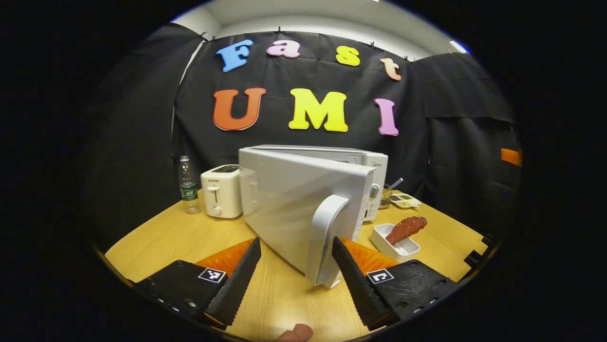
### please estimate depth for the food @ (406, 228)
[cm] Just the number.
28.2

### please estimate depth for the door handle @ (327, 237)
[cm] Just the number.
13.3

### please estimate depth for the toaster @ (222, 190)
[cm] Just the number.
37.7

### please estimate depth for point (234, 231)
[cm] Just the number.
34.8

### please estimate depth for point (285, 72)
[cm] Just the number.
69.5

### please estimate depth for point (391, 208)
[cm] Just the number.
52.6

